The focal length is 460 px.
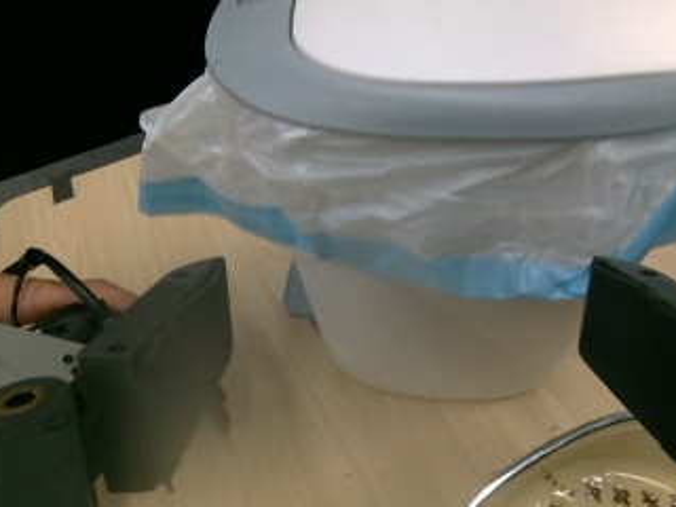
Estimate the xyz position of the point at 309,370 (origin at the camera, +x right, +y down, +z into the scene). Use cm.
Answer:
(-2.1, 8.9, 34.8)

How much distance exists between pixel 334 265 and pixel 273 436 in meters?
0.166

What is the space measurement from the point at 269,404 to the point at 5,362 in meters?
0.165

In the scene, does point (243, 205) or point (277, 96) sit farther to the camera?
point (243, 205)

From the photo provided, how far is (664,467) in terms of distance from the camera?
184mm

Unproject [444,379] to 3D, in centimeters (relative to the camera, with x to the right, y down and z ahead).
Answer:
(6.8, 8.0, 28.8)

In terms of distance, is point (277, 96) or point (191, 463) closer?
point (277, 96)

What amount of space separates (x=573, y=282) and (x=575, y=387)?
0.213m

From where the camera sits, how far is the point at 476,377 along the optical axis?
28.4 cm

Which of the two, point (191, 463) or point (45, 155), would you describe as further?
point (45, 155)

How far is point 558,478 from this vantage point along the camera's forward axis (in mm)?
188

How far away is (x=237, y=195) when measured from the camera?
0.649 ft

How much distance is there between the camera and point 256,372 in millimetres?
353

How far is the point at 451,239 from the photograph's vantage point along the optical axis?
0.151 metres

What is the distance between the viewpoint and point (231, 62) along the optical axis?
0.160 m

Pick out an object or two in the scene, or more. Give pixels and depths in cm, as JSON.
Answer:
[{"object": "bin", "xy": [425, 339], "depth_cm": 24.9}]

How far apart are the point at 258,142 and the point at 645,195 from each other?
12.1 cm

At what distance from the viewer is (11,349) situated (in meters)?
0.227
